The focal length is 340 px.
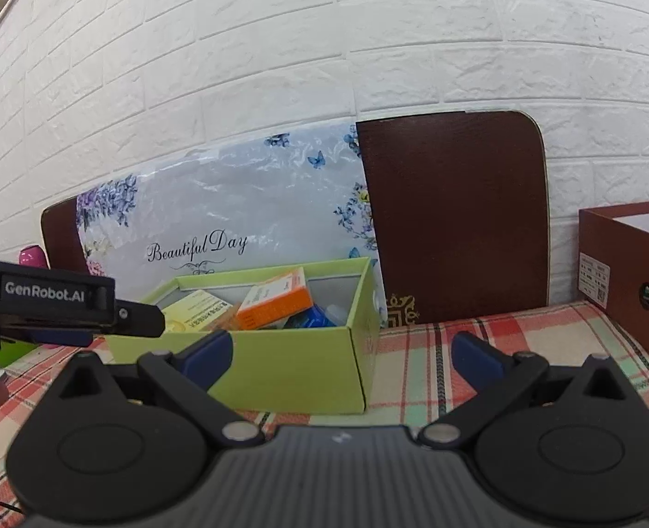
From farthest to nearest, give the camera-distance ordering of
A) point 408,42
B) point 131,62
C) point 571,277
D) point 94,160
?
point 94,160 > point 131,62 > point 571,277 > point 408,42

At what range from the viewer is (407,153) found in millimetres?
353

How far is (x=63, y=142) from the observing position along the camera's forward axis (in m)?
0.471

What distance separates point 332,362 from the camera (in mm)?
253

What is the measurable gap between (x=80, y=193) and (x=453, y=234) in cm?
60.3

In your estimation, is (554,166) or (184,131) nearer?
(554,166)

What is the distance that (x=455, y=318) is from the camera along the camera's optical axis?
1.291 feet

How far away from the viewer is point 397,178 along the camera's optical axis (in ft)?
1.189

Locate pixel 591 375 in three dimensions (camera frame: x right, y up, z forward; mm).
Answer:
(68, -30, 65)

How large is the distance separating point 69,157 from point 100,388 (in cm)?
62.2

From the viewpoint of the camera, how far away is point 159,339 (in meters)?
0.287

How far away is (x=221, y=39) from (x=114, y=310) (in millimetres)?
405

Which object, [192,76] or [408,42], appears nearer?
[408,42]

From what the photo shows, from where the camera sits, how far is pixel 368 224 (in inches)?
15.09

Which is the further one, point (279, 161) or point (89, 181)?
point (89, 181)

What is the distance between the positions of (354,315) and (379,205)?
0.158 metres

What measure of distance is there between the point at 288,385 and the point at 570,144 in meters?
0.417

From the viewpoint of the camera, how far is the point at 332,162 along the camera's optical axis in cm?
37.1

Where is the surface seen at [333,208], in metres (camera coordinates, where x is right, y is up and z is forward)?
(0.009, 0.063, 0.385)

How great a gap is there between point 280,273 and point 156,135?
0.274 meters

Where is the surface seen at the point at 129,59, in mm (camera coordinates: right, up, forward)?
(-311, 313, 402)

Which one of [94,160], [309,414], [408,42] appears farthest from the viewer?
[94,160]

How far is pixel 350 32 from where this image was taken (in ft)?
1.121
